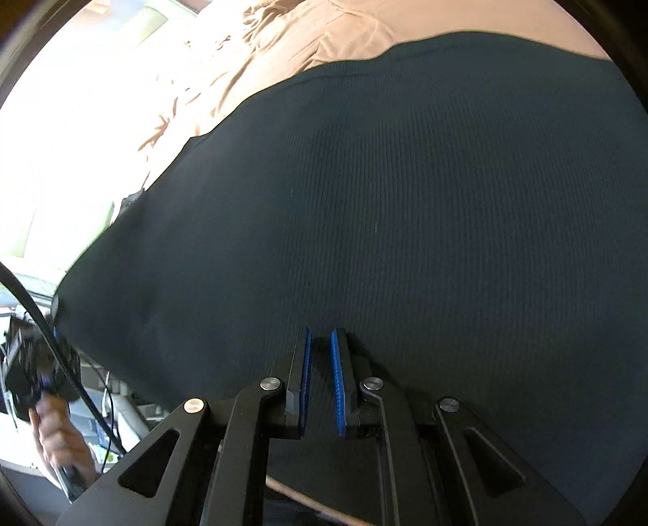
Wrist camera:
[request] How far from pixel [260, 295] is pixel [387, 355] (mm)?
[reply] 78
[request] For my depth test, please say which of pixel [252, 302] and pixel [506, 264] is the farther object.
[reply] pixel [252, 302]
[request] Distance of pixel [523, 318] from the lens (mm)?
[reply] 82
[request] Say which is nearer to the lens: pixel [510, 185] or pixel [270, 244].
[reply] pixel [510, 185]
